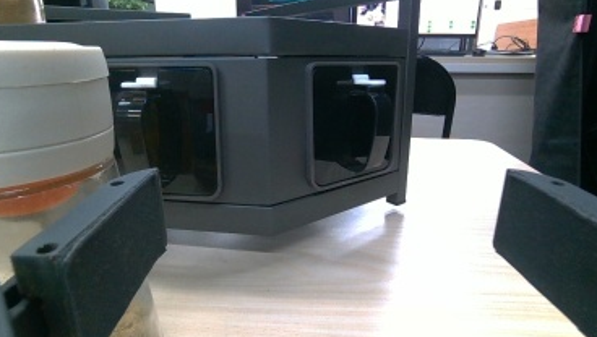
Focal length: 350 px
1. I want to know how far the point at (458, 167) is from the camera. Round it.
17 inches
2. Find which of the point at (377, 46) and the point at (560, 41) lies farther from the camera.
The point at (560, 41)
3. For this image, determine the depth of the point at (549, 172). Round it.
49 inches
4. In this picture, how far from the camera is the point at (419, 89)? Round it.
40 inches
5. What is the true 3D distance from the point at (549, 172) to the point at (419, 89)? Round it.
25 inches
